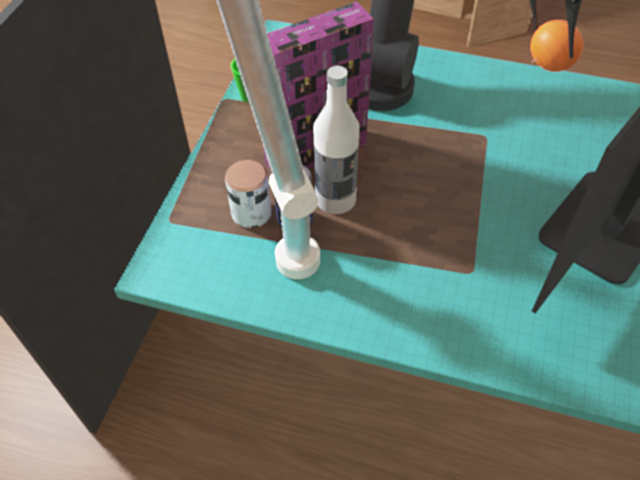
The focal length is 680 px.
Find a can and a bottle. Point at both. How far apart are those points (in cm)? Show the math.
Can: at (248, 193), depth ≈ 117.3 cm
Bottle: at (336, 148), depth ≈ 113.4 cm
Difference in the image plane ≈ 16.7 cm
Depth difference = 117.3 - 113.4 = 3.9 cm
Total distance = sqrt(difference in the image plane^2 + depth difference^2) = sqrt(16.7^2 + 3.9^2) = 17.1 cm
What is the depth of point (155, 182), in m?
1.937
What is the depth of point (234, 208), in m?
1.220
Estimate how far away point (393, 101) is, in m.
1.415
